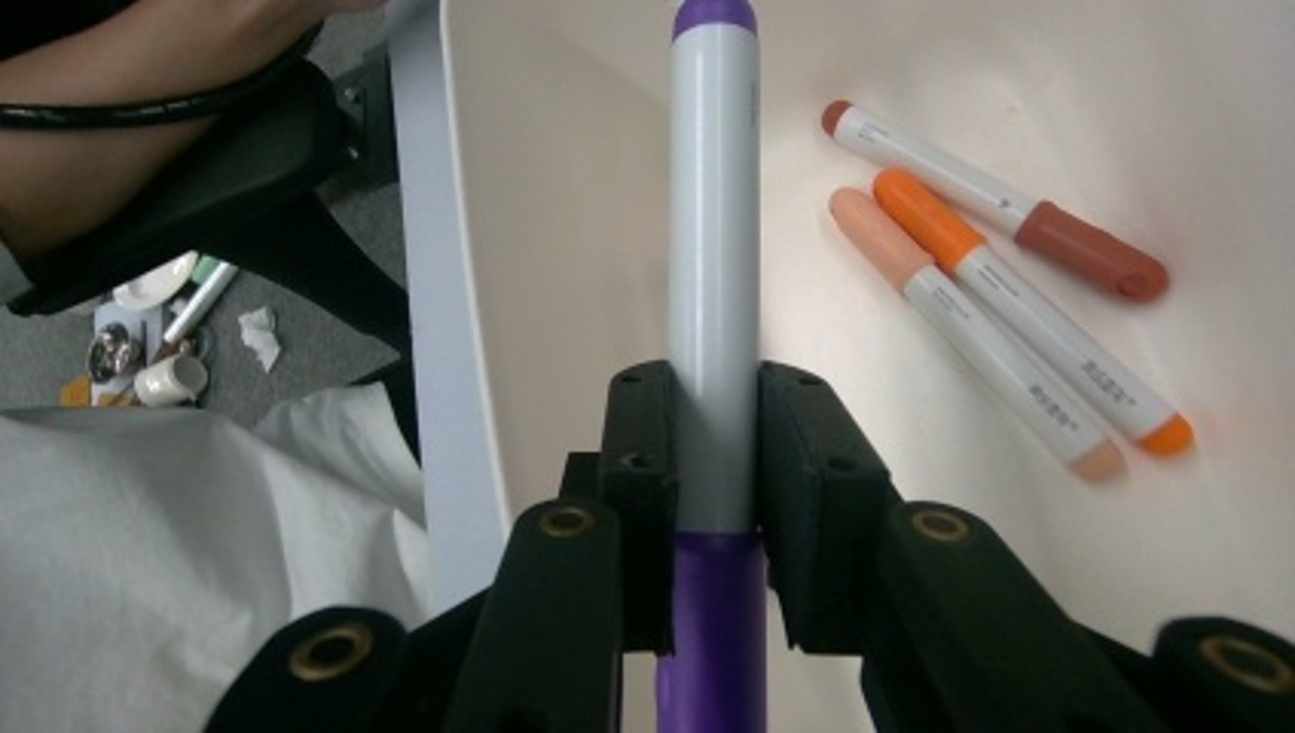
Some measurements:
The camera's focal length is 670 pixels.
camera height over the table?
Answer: approx. 25.6 cm
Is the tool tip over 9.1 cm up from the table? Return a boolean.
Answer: true
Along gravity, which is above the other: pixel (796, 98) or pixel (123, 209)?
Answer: pixel (123, 209)
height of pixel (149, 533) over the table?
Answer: approx. 3.2 cm
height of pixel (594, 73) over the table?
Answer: approx. 8.1 cm
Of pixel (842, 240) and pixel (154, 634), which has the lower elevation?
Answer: pixel (842, 240)
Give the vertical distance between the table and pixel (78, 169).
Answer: approx. 7.8 cm
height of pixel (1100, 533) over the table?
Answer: approx. 0.0 cm
